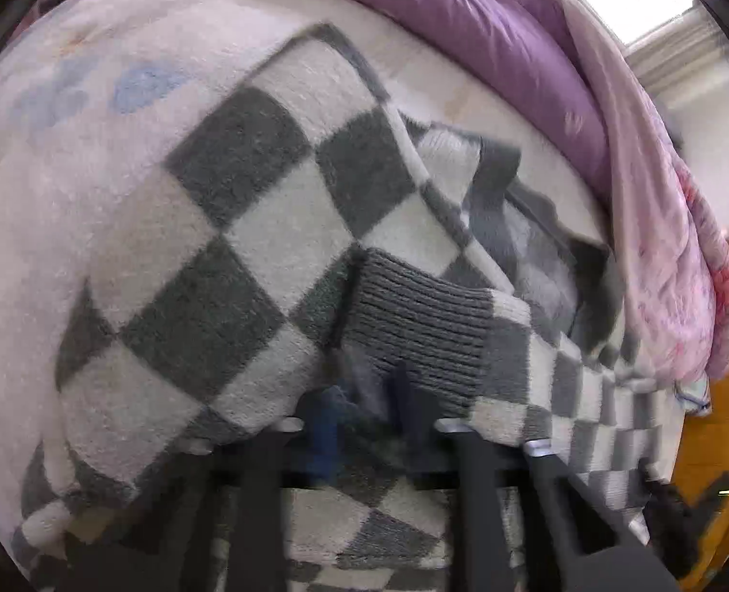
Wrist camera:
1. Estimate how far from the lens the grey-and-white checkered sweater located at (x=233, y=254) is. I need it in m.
0.096 m
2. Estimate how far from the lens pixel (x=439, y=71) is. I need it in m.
0.225 m
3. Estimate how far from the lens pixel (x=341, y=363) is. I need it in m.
0.111 m
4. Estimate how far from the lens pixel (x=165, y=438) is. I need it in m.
0.084 m
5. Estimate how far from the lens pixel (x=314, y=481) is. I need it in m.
0.064 m
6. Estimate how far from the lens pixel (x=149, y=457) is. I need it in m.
0.079 m
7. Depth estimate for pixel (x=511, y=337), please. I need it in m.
0.122 m
